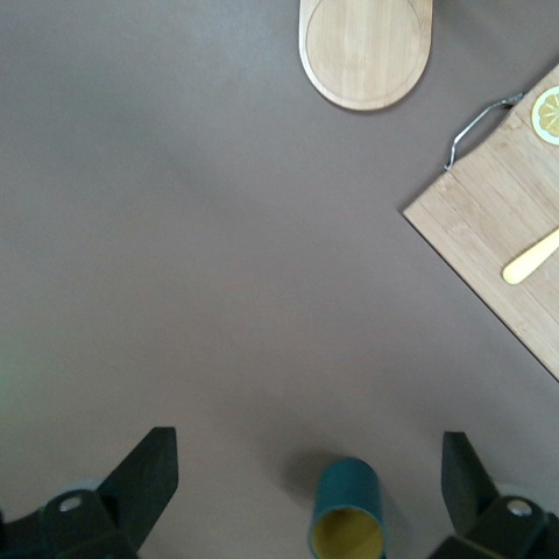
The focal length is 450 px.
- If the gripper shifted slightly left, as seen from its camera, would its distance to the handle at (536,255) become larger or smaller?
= larger
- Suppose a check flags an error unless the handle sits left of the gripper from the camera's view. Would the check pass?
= no
